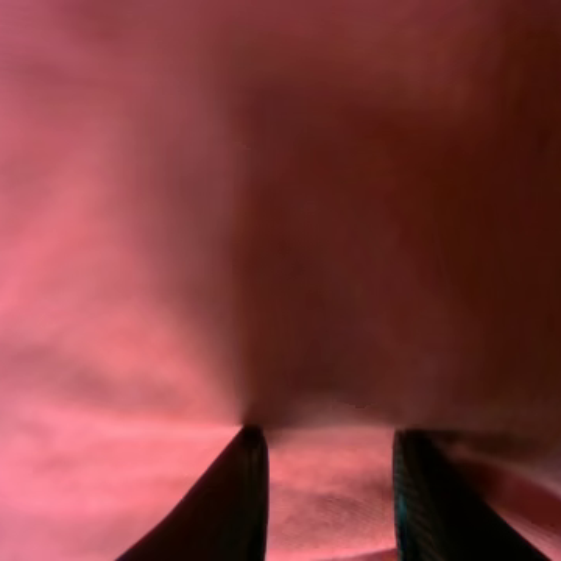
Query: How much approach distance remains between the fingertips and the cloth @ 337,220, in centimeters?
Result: 0.7 centimeters
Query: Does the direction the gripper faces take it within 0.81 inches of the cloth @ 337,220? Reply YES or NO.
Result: NO
